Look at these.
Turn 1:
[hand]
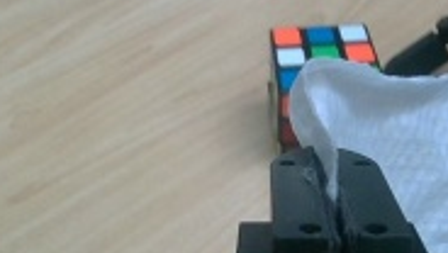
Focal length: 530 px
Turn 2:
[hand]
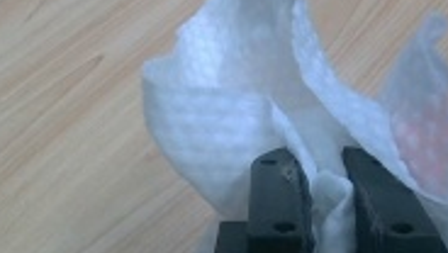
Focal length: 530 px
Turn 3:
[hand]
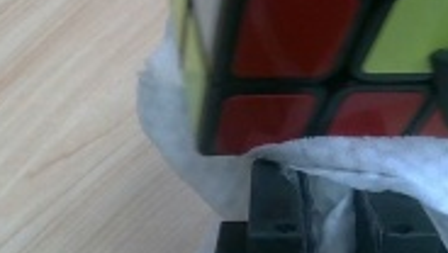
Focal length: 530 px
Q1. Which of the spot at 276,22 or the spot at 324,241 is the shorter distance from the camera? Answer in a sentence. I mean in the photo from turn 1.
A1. Pretty sure it's the spot at 324,241.

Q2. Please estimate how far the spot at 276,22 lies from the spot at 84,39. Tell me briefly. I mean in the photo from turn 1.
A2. About 143 millimetres, straight-line.

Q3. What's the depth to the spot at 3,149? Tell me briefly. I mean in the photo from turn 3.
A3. Close to 215 millimetres.

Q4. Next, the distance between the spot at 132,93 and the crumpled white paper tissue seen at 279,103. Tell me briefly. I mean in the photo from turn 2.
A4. Roughly 137 millimetres.

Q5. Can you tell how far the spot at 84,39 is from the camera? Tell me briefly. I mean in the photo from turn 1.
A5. Around 405 millimetres.

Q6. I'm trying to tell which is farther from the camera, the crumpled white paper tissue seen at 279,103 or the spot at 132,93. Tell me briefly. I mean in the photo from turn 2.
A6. Farther: the spot at 132,93

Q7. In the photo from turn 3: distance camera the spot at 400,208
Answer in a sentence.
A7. It's roughly 82 millimetres from the lens.

